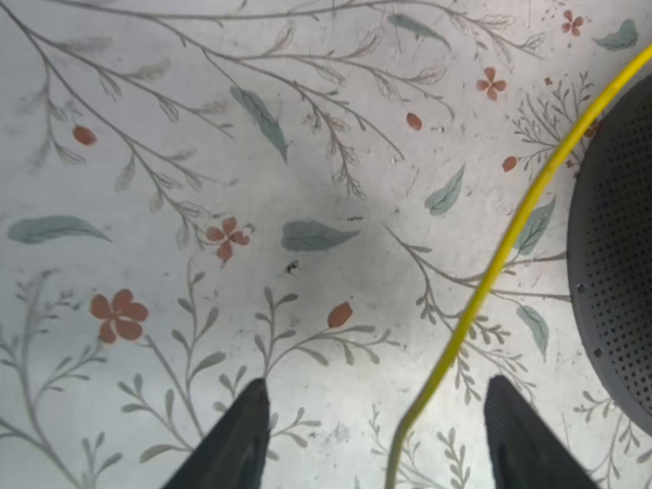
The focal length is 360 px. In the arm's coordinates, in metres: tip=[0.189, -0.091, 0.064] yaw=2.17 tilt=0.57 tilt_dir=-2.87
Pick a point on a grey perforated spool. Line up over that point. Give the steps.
Grey perforated spool: at (641, 235)
Going straight down, the gripper lands at: (347, 335)
Gap right in the image ≈ 0.147 m
Gap up in the image ≈ 0.038 m
Image right, in the arm's axes = (cos(yaw), sin(yaw)) = (cos(2.17), sin(2.17)) = (-0.564, 0.826)
Image up, in the arm's axes = (-sin(yaw), cos(yaw)) = (-0.826, -0.564)
Move = gap right × image right + gap up × image up = 0.147 × (-0.564, 0.826) + 0.038 × (-0.826, -0.564) = (-0.114, 0.100) m
Goal = tip + move = (0.189, -0.091) + (-0.114, 0.100) = (0.075, 0.009) m
Distance to move = √((-0.114)² + 0.100²) = 0.152 m
Already lined up (within 0.02 m)? 0.152 ≥ 0.02, so no
